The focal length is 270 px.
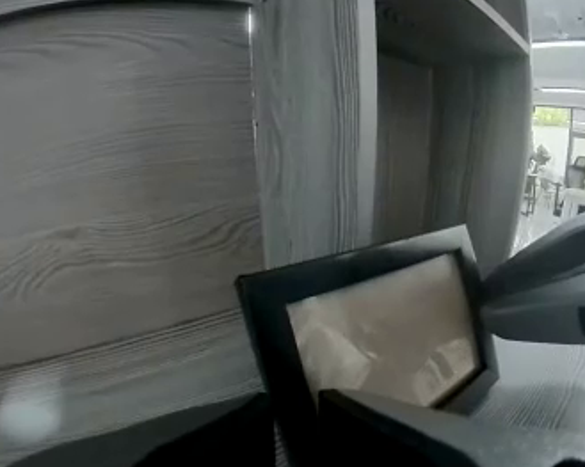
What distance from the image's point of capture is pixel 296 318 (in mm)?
106

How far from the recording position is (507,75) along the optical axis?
235 millimetres

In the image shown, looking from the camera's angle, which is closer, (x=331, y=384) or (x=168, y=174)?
(x=331, y=384)

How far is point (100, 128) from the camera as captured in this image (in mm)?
173

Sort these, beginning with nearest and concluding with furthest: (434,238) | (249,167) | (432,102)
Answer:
(434,238) < (249,167) < (432,102)

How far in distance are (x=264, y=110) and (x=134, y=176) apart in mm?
115

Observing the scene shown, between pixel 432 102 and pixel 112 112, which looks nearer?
pixel 112 112

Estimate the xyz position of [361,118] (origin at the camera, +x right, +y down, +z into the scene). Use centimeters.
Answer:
(3.3, -5.6, 12.5)

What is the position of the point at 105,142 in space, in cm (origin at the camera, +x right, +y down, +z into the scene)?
(-14.1, -7.2, 17.8)

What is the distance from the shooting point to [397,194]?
341 millimetres

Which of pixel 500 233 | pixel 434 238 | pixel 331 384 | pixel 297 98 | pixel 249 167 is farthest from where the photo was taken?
pixel 500 233

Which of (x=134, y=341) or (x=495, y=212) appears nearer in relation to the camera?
(x=134, y=341)

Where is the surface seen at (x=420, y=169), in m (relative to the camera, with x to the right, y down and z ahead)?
(0.175, -0.091, 0.350)

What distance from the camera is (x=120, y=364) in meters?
0.179

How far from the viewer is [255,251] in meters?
0.259

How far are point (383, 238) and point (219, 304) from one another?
0.226m

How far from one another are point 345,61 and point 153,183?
16.5cm

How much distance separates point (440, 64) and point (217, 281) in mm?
375

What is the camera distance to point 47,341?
175 millimetres

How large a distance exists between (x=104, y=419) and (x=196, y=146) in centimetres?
21.4

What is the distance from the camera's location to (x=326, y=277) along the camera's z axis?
112 millimetres

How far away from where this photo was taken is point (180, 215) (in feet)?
0.717

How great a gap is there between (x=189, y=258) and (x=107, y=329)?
0.100m
